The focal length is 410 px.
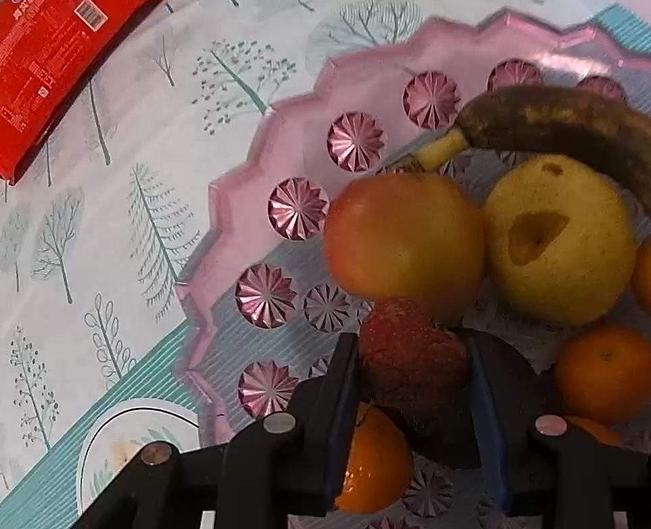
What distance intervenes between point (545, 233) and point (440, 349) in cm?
7.1

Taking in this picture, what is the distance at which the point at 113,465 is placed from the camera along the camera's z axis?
0.242m

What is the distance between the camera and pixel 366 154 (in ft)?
0.635

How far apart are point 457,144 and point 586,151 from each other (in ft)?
0.181

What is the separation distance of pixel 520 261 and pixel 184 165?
0.794 feet

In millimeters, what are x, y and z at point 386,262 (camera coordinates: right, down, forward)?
(20, -1, 139)

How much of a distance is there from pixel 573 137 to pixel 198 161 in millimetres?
243

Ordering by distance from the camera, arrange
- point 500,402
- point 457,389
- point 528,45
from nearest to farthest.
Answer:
point 500,402 < point 457,389 < point 528,45

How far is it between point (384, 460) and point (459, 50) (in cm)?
17.8

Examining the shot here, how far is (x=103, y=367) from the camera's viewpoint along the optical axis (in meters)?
0.266

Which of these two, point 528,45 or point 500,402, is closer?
point 500,402

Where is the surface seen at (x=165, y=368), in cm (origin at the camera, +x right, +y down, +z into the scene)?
(-10.4, 6.6, 24.5)

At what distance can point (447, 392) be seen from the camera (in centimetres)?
10.4

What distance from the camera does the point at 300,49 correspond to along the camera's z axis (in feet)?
0.939

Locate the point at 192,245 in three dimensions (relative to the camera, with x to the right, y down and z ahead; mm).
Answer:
(-88, -12, 264)

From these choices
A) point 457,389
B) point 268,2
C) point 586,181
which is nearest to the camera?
point 457,389

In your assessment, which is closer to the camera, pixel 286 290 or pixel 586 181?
pixel 586 181

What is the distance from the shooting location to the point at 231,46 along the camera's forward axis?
318 mm

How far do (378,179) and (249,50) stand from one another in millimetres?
234

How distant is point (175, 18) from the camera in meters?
0.375

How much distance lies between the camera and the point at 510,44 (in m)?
0.161

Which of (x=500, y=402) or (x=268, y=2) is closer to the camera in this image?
(x=500, y=402)

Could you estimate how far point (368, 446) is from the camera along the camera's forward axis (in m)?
0.125
